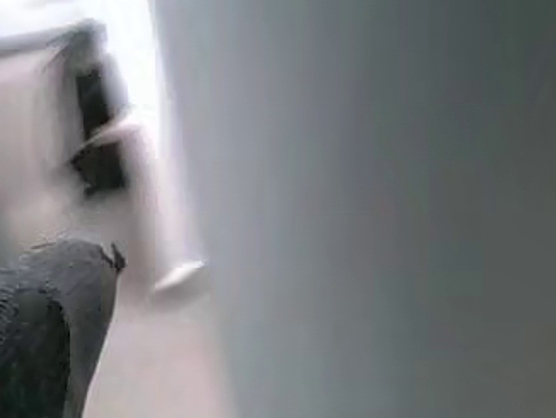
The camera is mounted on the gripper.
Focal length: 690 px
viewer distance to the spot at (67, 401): 80 millimetres
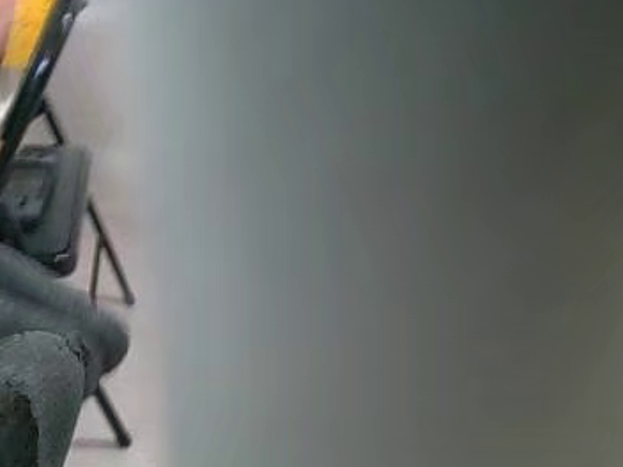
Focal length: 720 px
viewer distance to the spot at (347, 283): 53 millimetres
